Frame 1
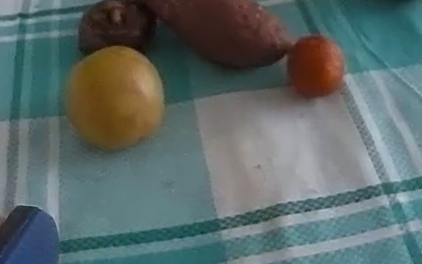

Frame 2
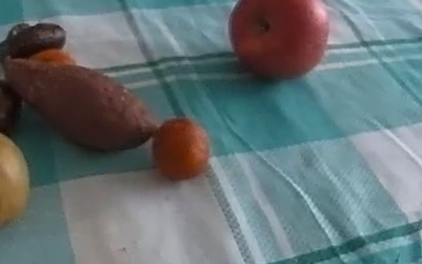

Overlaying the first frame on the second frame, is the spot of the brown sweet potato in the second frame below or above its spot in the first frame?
Below.
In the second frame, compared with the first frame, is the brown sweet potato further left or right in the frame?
Left.
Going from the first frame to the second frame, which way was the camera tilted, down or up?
Up.
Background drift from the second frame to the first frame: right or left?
Right.
